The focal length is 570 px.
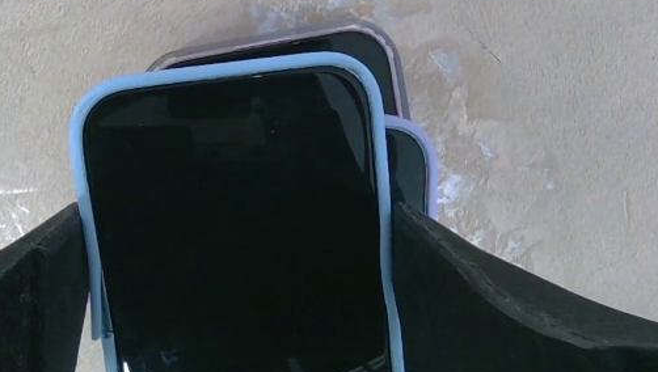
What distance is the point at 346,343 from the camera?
5.82 inches

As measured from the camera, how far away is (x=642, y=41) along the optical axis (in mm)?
197

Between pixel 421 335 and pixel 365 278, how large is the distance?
0.082ft

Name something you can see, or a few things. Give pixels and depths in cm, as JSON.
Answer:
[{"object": "light blue case", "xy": [239, 267], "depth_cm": 13.7}]

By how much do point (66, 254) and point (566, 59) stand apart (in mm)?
162

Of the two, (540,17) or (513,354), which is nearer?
(513,354)

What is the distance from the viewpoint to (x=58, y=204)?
6.43 inches

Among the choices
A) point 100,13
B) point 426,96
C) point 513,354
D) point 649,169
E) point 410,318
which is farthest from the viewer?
point 649,169

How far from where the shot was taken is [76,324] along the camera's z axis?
0.121 metres

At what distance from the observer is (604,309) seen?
0.090m

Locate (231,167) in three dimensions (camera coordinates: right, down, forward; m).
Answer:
(-0.023, -0.004, 0.132)

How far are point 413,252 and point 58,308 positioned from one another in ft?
0.247

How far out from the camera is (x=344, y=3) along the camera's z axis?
0.569 ft

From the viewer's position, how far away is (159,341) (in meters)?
0.137

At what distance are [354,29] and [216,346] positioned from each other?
9.5 centimetres

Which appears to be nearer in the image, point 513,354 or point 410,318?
point 513,354

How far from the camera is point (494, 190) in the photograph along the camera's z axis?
0.635 ft

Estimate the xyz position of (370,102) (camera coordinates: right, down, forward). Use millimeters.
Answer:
(9, -20, 136)
